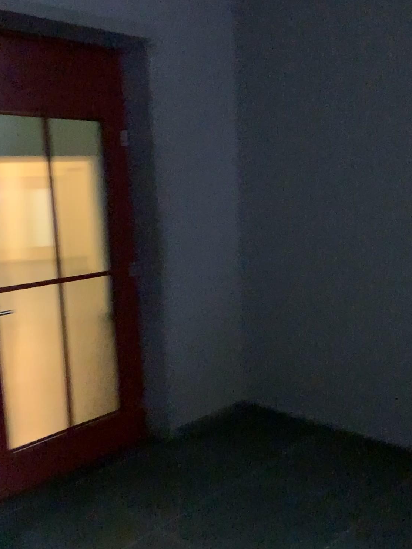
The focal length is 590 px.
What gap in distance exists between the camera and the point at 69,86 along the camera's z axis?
320 centimetres

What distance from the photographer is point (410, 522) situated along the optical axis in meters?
2.72

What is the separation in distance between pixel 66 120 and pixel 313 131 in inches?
55.9

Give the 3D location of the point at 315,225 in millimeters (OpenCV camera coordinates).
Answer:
(662, -296, 3573)

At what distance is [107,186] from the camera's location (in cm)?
347

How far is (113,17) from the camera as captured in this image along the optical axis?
10.4ft

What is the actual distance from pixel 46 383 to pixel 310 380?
1620mm

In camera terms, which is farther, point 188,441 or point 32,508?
point 188,441

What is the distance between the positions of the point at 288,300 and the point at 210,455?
108 cm

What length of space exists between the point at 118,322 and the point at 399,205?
174 cm

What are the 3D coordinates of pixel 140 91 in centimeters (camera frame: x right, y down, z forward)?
(-37, -105, 341)

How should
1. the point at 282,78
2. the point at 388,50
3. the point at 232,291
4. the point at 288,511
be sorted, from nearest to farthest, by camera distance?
the point at 288,511
the point at 388,50
the point at 282,78
the point at 232,291

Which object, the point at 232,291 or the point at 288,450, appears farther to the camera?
the point at 232,291

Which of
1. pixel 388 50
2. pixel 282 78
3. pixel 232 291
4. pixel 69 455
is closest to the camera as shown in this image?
pixel 388 50

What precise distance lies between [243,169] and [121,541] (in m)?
2.37

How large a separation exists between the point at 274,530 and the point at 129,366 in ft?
4.44

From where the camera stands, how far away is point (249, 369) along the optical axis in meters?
4.11

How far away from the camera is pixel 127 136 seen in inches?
136

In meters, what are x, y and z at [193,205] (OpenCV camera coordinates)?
(-0.08, -0.44, 3.78)

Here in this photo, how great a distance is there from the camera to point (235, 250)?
13.2 feet

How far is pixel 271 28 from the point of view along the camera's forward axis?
3.61 meters

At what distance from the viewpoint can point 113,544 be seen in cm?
261

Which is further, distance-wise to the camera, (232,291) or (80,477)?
(232,291)
